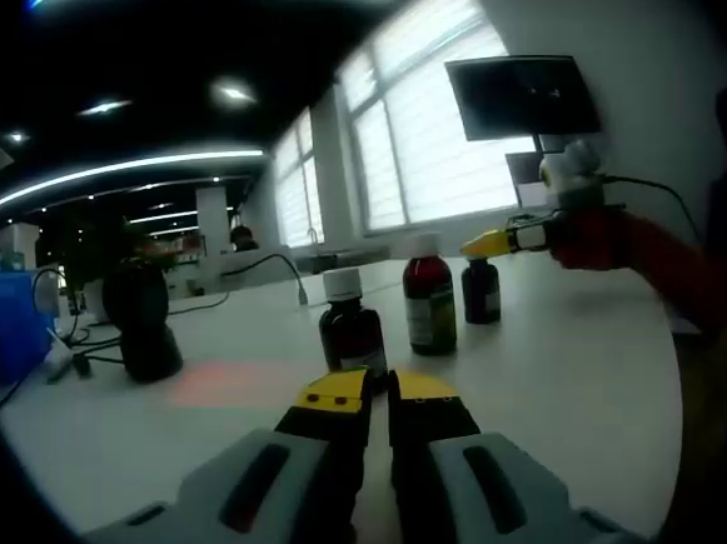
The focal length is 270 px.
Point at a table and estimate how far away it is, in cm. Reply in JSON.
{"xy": [219, 390], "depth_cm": 18.9}
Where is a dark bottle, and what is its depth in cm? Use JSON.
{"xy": [352, 330], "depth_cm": 18.2}
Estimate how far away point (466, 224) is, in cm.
151.6
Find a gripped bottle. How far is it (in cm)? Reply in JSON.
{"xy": [481, 293], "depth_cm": 28.4}
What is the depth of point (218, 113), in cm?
256.4
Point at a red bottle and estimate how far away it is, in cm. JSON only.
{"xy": [429, 303], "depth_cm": 23.3}
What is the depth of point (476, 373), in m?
0.186
